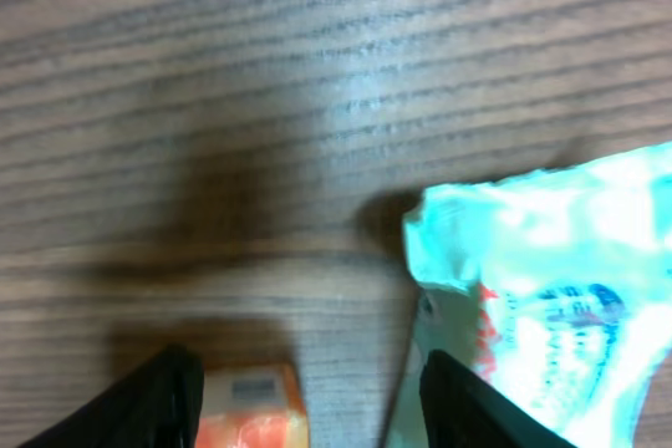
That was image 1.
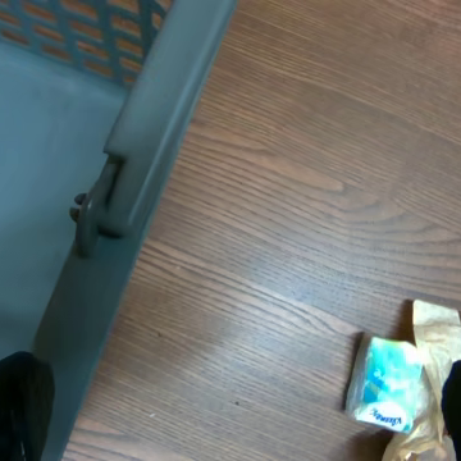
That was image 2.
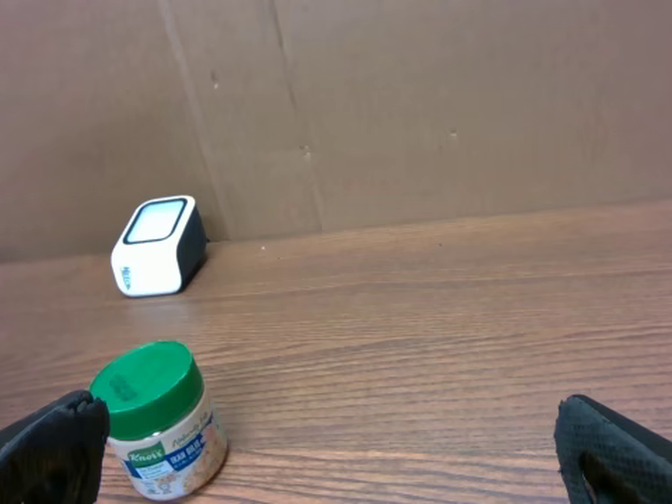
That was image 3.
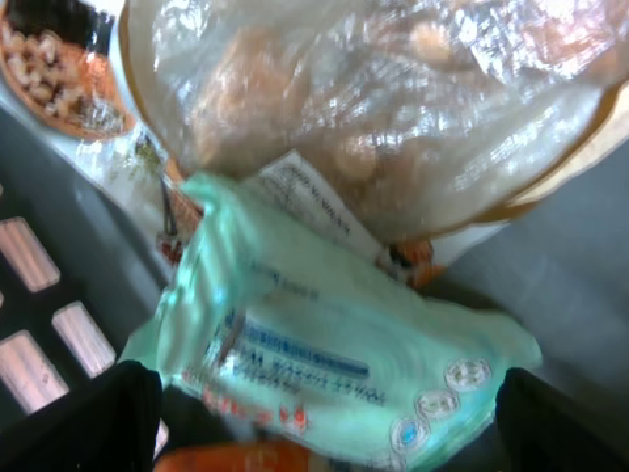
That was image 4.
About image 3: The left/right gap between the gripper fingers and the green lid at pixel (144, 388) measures 5 inches left.
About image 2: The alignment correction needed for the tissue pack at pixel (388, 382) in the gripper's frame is 5 inches right and 8 inches down.
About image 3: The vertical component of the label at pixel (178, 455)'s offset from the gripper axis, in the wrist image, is 6 inches down.
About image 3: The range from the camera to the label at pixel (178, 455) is 11 inches.
